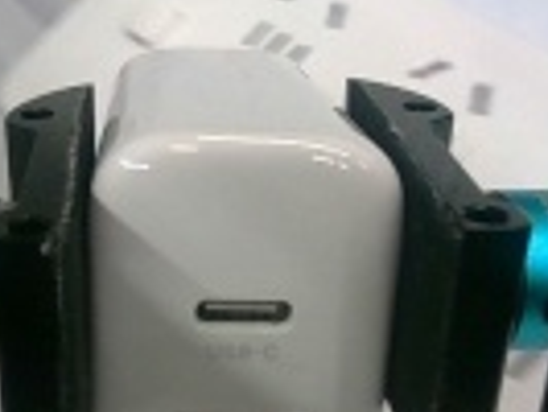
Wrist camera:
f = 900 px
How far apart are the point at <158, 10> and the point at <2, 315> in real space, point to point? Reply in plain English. Roughly 166mm in a straight line.
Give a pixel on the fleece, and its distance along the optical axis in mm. No fleece in view, so I can't say.
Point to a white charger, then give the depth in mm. <245, 335>, 94mm
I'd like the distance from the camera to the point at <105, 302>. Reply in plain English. It's 93mm away.
